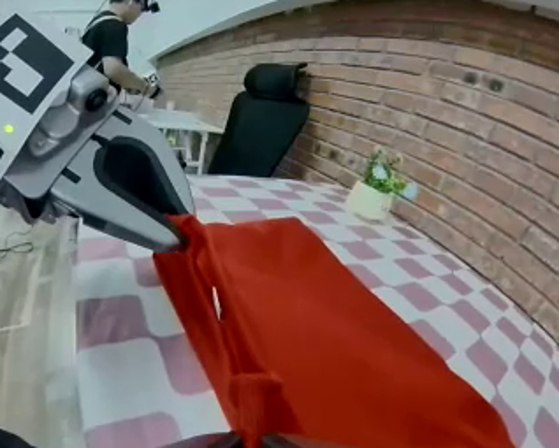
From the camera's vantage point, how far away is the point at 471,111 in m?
0.63

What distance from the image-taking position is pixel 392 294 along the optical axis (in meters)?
0.38

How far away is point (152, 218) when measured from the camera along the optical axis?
181mm

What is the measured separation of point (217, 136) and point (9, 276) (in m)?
1.56

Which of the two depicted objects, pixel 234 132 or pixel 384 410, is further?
pixel 234 132

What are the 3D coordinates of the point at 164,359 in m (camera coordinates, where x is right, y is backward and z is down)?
(-0.094, -0.183, 0.106)

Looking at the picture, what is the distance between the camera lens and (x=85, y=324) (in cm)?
19.1

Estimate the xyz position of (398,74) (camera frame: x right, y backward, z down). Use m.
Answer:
(0.364, -0.803, -0.479)

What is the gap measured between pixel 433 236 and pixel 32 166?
2.697ft

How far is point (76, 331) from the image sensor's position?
181 mm

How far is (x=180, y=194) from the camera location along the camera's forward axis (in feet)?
0.68

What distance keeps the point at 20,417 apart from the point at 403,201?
1477 millimetres

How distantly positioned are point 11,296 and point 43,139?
59.75 inches

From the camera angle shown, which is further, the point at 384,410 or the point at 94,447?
the point at 384,410

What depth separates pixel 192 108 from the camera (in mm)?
2348

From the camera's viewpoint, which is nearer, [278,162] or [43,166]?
[43,166]

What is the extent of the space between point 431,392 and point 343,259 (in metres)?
0.28

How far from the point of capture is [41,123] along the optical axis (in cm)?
13.2

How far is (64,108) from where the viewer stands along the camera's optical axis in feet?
0.47

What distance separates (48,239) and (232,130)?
1410 mm

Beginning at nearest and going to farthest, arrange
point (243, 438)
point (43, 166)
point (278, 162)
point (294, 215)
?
point (243, 438), point (43, 166), point (294, 215), point (278, 162)

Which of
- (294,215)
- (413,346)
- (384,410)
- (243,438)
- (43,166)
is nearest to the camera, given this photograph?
(243,438)

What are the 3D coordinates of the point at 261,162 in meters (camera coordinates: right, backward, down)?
(-0.074, -1.126, -0.255)
